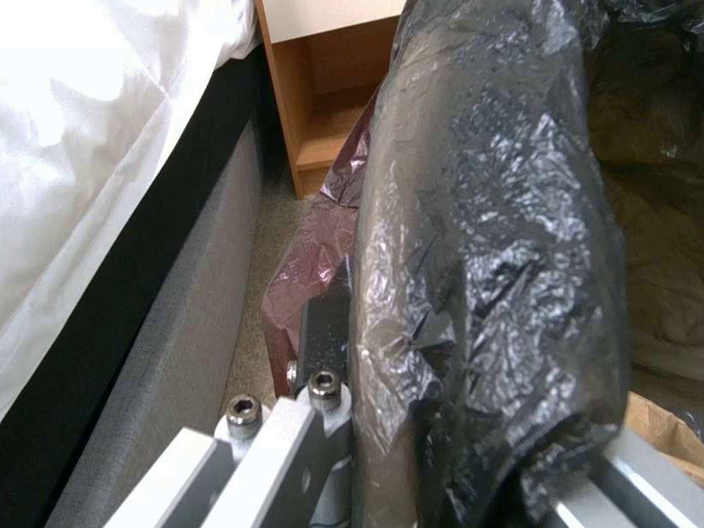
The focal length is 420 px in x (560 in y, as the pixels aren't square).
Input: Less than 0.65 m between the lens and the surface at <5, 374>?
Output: yes
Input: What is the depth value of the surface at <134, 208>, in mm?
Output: 398
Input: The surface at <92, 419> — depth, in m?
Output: 0.390
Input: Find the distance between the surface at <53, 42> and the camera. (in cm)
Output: 32.1
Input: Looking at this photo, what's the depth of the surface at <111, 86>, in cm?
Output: 36.4
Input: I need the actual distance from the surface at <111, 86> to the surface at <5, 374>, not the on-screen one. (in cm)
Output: 19.9
